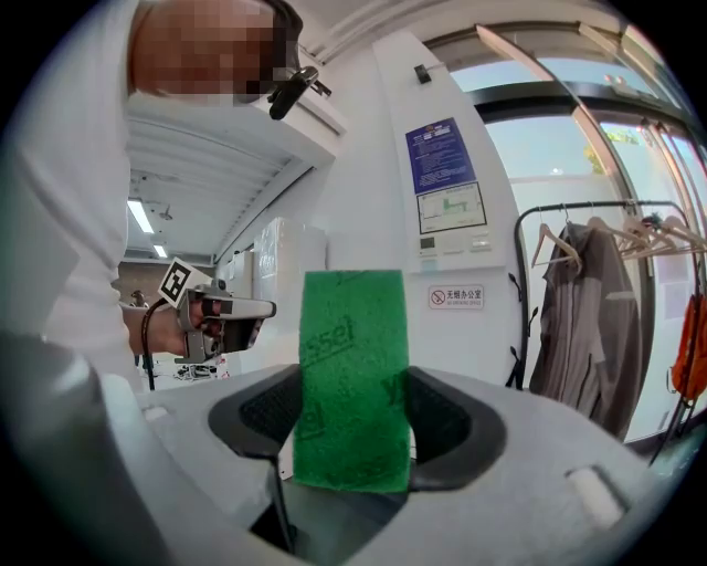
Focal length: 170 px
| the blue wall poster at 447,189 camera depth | 26.5 inches |
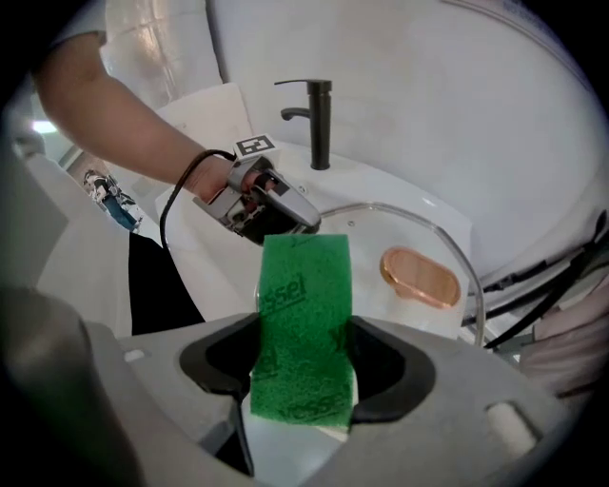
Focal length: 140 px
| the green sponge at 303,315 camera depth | 3.8 inches |
